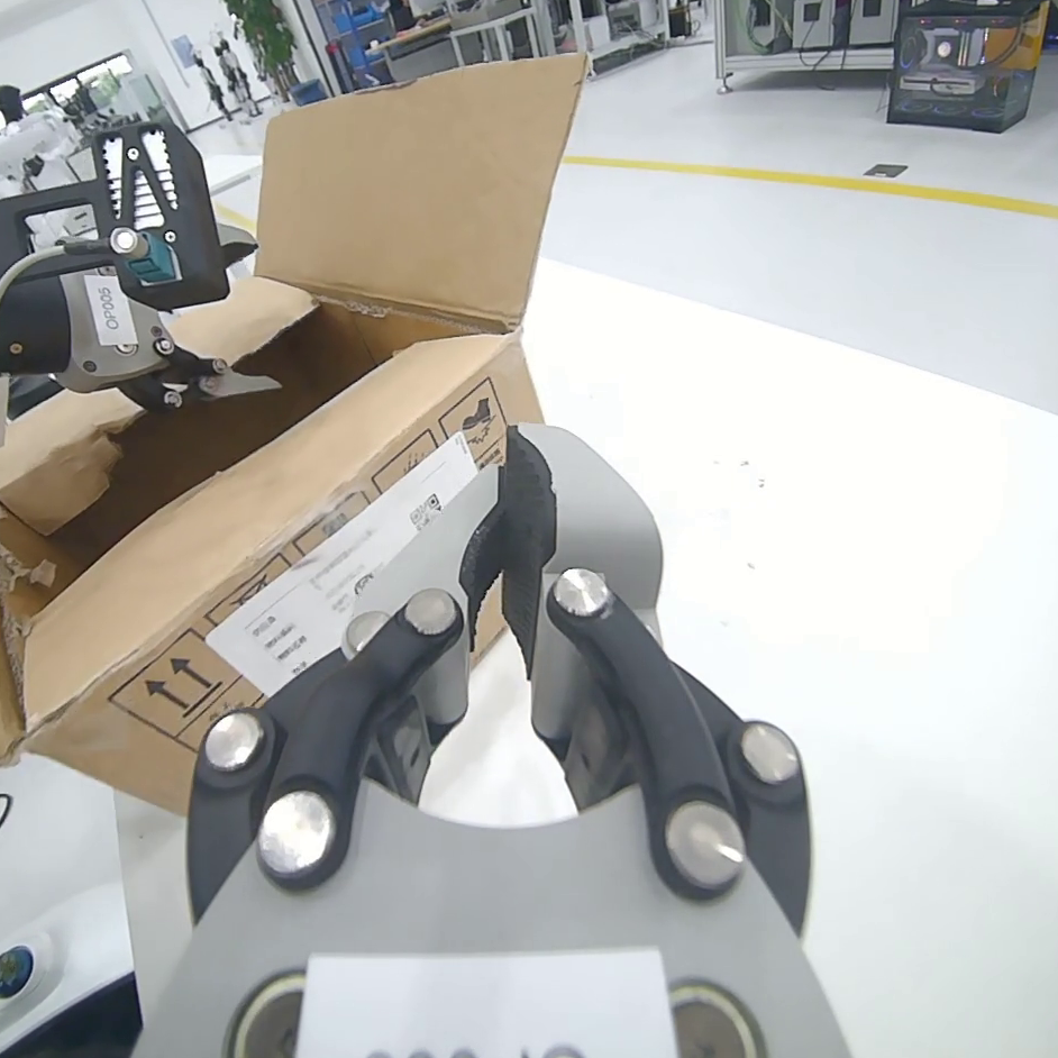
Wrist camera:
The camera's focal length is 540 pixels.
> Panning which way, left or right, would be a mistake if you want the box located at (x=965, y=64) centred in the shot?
Left
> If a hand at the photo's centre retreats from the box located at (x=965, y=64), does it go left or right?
Left
